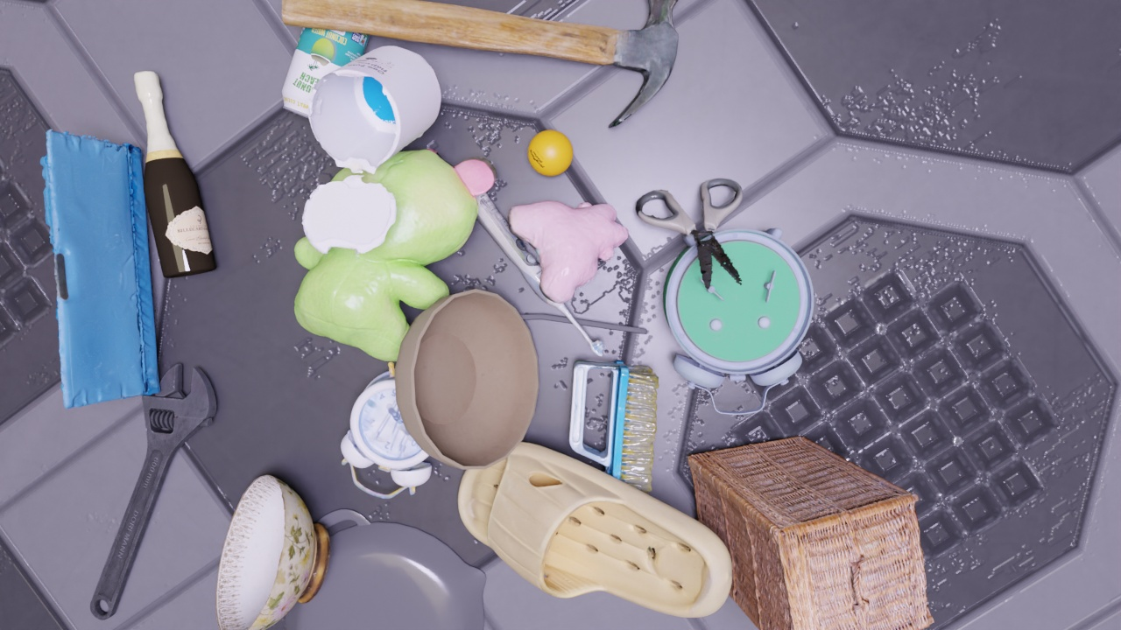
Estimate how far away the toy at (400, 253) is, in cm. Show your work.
Edges: (393, 155), (393, 362)
Actual span ≈ 17.9 cm
Span in pixels = 362 - 155 = 207 px
Focal length ≈ 800 px
Depth = focal length × actual span / span in pixels = 800 × 17.9 / 207 = 69.2 cm
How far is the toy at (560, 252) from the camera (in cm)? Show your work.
Edges: (510, 229), (627, 229)
Actual span ≈ 10.3 cm
Span in pixels = 627 - 510 = 117 px
Depth = focal length × actual span / span in pixels = 800 × 10.3 / 117 = 70.4 cm
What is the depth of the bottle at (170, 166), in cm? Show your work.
Edges: (144, 70), (190, 274)
Actual span ≈ 19.0 cm
Span in pixels = √((190 - 144)² + (274 - 70)²) = 209 px
Depth = focal length × actual span / span in pixels = 800 × 19.0 / 209 = 72.7 cm
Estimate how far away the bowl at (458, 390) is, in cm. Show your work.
Edges: (466, 290), (466, 469)
Actual span ≈ 15.5 cm
Span in pixels = 469 - 290 = 179 px
Depth = focal length × actual span / span in pixels = 800 × 15.5 / 179 = 69.3 cm
